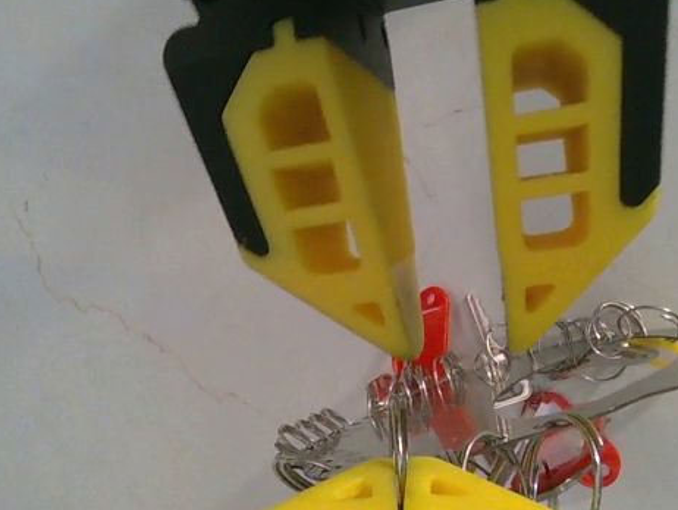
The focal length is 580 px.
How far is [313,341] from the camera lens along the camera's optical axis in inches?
11.72

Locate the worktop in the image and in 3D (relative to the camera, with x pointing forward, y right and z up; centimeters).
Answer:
[100,409], at (34.9, -13.9, -9.1)

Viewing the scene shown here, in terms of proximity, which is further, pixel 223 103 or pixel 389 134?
pixel 389 134

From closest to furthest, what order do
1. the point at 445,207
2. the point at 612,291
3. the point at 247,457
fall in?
1. the point at 612,291
2. the point at 445,207
3. the point at 247,457

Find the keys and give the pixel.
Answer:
(432, 335)

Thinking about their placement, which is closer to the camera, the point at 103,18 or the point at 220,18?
the point at 220,18

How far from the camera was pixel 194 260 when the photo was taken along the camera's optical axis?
0.332 meters

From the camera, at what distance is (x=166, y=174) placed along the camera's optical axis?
0.346 meters

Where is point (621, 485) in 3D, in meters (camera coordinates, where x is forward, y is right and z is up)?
(0.233, 0.121, -0.099)

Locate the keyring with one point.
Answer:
(399, 437)

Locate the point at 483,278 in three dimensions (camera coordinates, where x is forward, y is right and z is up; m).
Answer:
(0.266, 0.068, -0.011)

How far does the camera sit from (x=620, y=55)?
3.07 inches

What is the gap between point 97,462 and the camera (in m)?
0.346

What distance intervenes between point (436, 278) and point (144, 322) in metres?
0.174

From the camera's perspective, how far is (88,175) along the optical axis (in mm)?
370

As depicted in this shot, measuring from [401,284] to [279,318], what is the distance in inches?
7.96

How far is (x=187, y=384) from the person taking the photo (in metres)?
0.326

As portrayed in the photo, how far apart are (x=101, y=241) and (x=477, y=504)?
332mm

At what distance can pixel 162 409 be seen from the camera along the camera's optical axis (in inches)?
13.04
